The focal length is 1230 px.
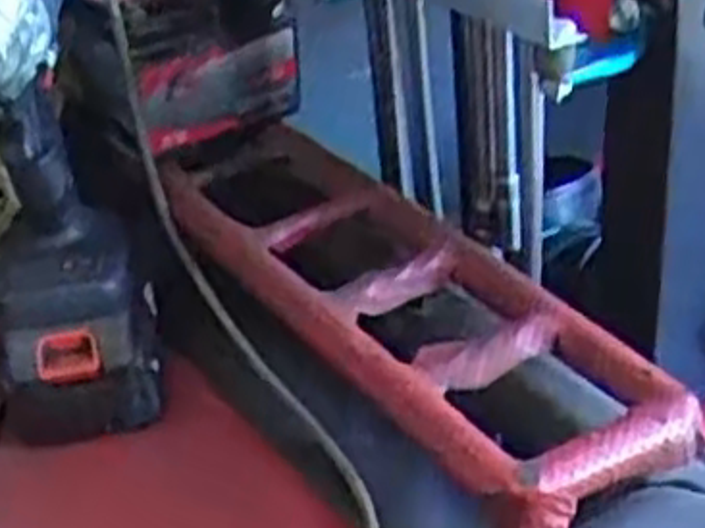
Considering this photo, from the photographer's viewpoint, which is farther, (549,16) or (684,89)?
(684,89)

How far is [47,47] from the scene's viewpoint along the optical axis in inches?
21.44

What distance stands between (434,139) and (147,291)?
181 mm

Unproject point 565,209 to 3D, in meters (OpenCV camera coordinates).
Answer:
(0.126, -0.032, 0.727)

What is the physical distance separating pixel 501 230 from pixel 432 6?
0.453 ft

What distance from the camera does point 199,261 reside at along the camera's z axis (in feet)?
2.159

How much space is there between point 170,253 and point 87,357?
0.090 m

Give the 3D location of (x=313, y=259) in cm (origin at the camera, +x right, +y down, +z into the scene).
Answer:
(-2.1, -0.2, 65.2)

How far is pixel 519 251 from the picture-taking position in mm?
650

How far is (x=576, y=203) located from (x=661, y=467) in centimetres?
27.9

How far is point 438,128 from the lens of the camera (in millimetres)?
674

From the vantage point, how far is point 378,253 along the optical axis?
648 mm

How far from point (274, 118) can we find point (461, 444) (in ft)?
1.035

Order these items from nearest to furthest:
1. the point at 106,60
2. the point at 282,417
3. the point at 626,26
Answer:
the point at 626,26 < the point at 282,417 < the point at 106,60

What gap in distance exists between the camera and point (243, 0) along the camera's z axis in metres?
0.707

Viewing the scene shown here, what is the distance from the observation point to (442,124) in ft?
2.194

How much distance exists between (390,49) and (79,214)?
184 mm

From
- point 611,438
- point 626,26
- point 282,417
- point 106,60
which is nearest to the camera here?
point 611,438

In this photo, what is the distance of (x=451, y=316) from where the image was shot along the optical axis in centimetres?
63.0

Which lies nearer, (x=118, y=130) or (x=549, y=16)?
(x=549, y=16)

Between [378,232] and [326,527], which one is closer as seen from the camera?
[326,527]

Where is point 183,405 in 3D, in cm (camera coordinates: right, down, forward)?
(-8.8, 7.4, 64.5)

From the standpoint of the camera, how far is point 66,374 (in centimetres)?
61.1
